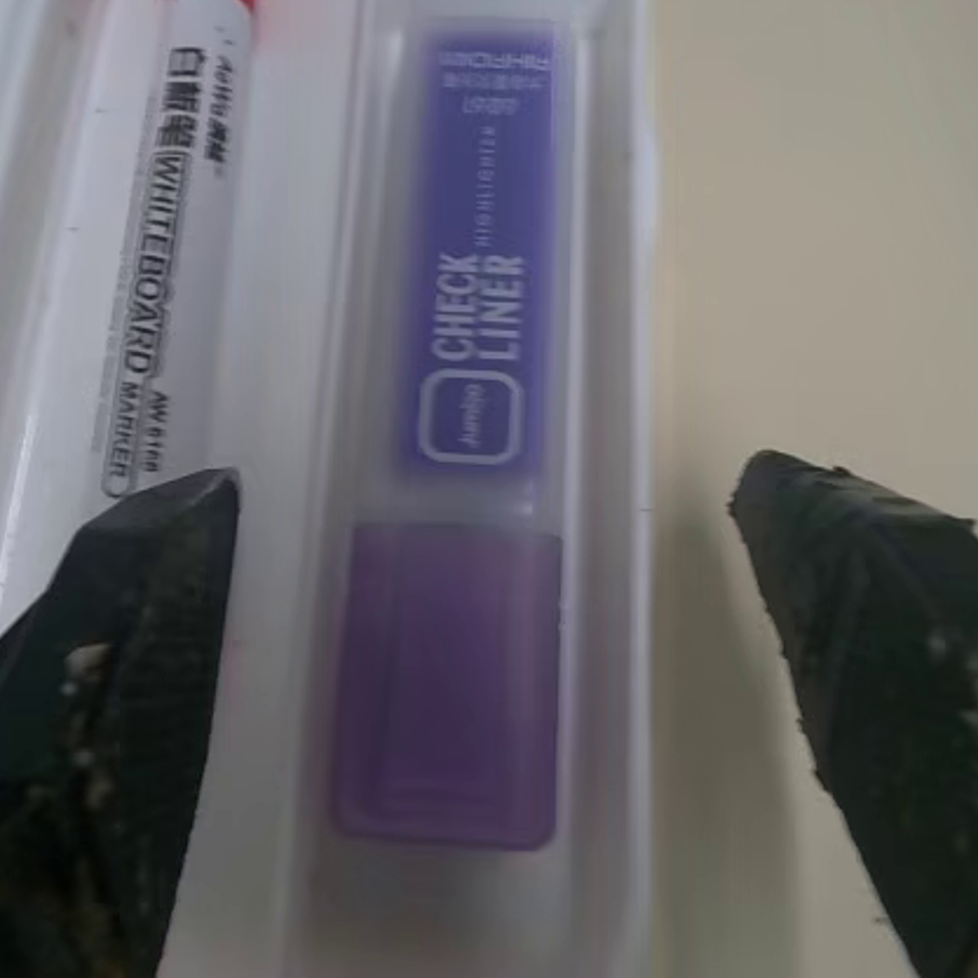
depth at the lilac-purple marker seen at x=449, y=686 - 4.1 inches.
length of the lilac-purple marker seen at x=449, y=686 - 4.2 inches.
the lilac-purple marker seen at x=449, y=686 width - 0.9 inches.
